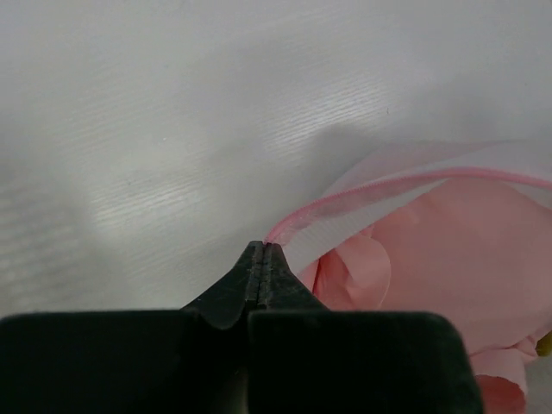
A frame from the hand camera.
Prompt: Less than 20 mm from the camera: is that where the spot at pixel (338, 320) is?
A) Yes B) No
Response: B

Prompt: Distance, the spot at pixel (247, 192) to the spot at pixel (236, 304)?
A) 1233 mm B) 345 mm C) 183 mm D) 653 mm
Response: C

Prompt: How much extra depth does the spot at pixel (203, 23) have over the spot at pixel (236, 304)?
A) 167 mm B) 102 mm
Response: A

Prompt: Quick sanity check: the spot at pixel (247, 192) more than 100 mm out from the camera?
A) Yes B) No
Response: A

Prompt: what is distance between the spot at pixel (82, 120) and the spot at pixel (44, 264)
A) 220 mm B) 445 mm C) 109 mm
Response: C

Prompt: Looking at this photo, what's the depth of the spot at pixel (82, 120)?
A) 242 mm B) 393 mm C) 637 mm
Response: A

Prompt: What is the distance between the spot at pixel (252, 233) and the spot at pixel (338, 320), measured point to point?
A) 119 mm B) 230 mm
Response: B

